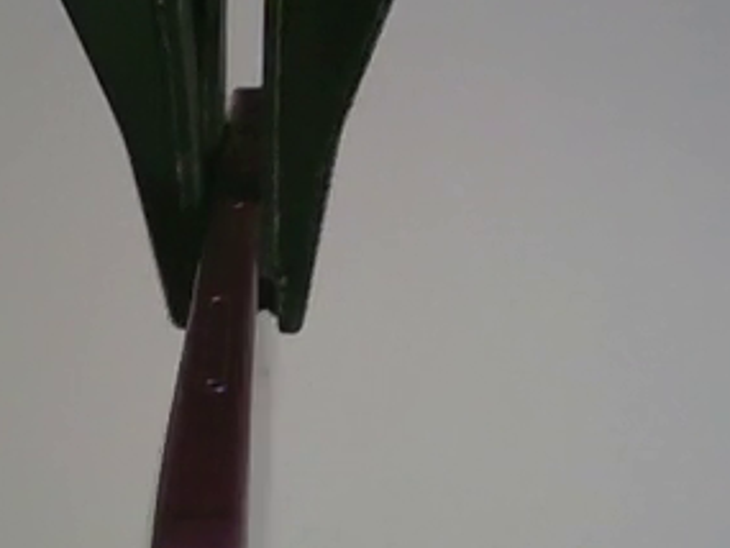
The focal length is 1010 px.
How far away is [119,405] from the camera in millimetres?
530

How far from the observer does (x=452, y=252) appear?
1.977ft

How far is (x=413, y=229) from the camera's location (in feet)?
1.952

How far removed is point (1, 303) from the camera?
0.511 metres

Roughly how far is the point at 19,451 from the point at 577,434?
0.328 metres

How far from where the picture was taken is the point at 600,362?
2.079 ft

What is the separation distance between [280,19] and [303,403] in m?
0.451

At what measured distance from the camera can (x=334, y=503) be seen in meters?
0.570

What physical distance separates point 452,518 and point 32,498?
241mm

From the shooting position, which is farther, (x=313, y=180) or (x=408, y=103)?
(x=408, y=103)

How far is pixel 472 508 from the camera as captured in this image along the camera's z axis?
600mm

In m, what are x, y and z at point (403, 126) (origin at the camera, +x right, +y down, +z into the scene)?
(0.021, -0.085, 0.595)

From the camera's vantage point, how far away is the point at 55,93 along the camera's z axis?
1.727 ft

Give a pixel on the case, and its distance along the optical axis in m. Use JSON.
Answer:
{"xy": [213, 434], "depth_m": 0.098}

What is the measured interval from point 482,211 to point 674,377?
6.37 inches

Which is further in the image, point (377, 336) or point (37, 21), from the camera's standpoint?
point (377, 336)

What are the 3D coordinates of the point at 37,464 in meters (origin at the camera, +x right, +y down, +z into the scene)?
(-0.174, 0.102, 0.513)

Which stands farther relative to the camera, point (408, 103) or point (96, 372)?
point (408, 103)
